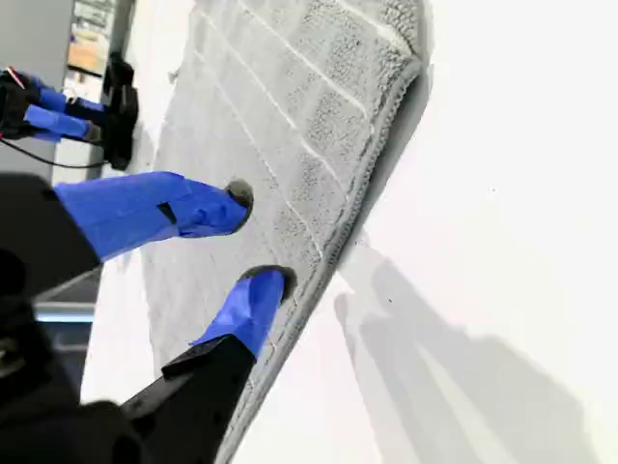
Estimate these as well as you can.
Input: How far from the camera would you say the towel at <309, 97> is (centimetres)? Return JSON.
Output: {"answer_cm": 18.0}
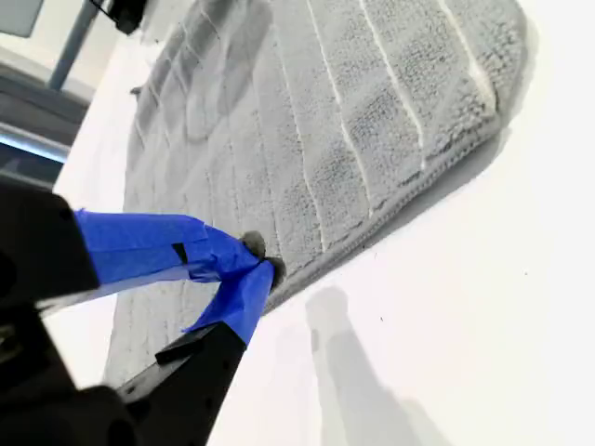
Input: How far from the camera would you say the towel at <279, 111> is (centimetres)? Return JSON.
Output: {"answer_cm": 21.4}
